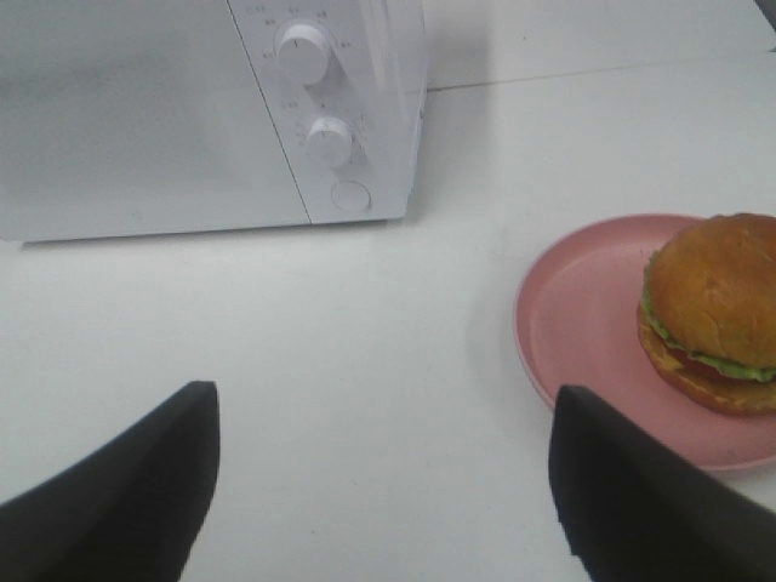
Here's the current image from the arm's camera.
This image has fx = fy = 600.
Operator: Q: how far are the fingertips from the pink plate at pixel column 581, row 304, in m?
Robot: Approximately 0.366 m.
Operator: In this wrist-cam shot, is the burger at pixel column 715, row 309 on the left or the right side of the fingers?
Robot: The burger at pixel column 715, row 309? right.
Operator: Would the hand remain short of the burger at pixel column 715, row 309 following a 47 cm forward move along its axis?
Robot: No.
